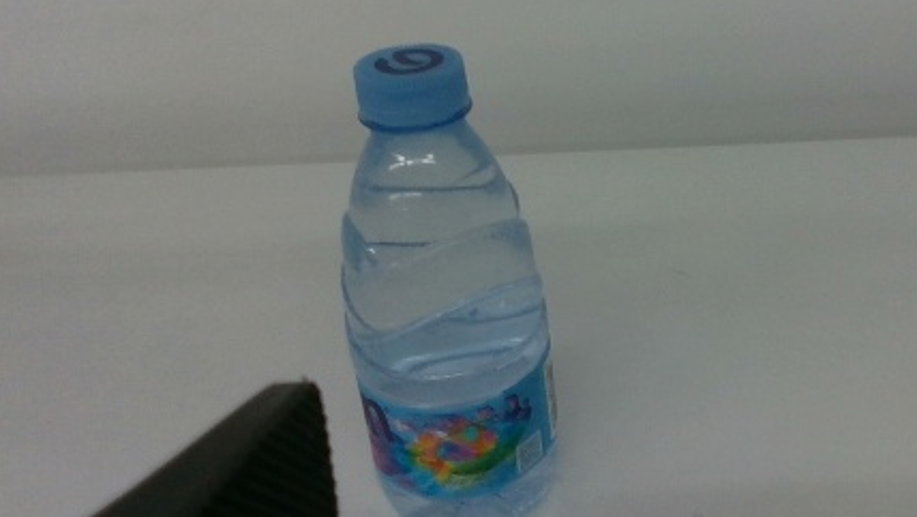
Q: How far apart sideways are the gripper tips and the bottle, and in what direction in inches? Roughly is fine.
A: Approximately 2 inches left.
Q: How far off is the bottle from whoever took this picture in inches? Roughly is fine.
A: 12 inches from the camera.
